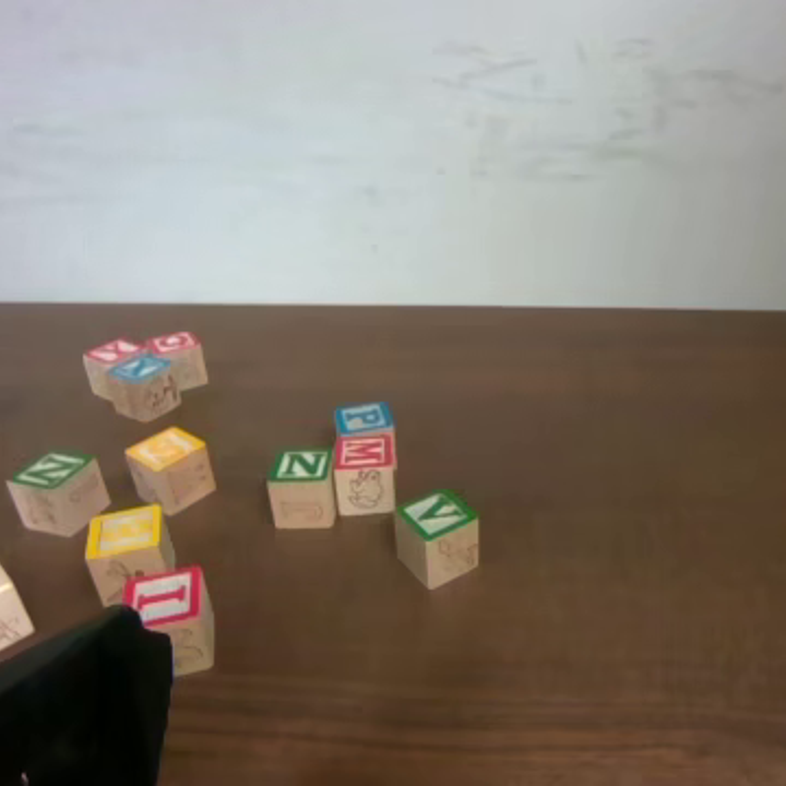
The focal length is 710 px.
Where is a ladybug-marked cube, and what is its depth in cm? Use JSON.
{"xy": [57, 490], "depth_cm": 34.8}
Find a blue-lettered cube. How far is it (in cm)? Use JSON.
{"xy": [145, 396], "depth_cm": 45.1}
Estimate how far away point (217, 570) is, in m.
0.340
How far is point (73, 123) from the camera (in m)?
0.550
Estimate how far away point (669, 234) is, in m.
0.601
